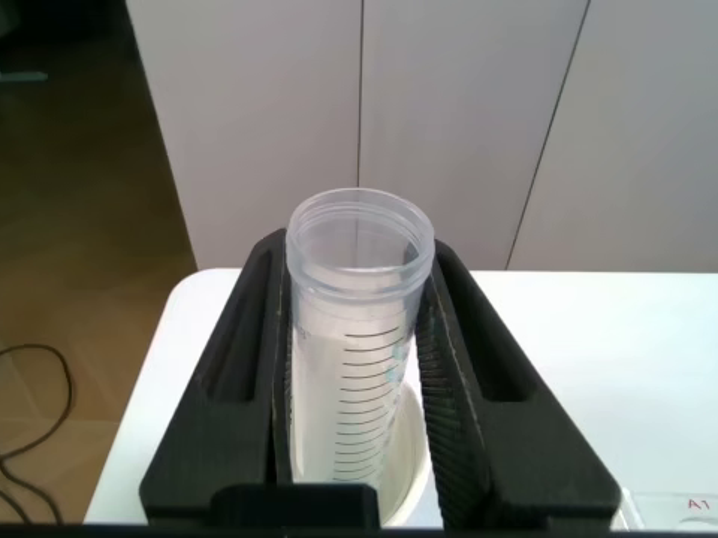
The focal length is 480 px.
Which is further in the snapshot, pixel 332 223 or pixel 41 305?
pixel 41 305

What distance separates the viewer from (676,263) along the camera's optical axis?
101.3 centimetres

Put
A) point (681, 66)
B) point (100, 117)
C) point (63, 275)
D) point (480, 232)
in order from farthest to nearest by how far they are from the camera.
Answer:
1. point (100, 117)
2. point (63, 275)
3. point (480, 232)
4. point (681, 66)

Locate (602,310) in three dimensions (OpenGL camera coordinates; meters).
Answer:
(0.143, -0.025, -0.306)

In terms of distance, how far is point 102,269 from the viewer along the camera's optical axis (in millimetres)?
1415

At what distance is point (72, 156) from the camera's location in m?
1.876

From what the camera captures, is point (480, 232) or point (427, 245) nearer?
point (427, 245)

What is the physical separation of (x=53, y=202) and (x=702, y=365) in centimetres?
192.6

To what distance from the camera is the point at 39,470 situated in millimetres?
971

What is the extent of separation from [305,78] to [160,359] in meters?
0.762

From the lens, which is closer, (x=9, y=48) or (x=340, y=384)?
(x=340, y=384)

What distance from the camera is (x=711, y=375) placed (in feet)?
0.902

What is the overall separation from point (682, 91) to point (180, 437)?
3.366 ft

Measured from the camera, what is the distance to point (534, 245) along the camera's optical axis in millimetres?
1230

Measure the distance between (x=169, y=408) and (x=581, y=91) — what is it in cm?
99.5

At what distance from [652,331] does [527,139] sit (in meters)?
0.870

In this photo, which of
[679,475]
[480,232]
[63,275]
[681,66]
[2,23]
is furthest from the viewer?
[2,23]

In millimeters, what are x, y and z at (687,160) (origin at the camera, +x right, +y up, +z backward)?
(569, 190, -912)

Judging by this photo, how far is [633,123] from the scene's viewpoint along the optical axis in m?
0.944

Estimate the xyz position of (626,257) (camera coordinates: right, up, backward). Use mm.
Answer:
(554, 24, -1079)

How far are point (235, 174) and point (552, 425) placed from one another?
98.1 centimetres

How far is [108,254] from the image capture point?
1466 mm

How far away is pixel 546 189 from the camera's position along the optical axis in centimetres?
113.2
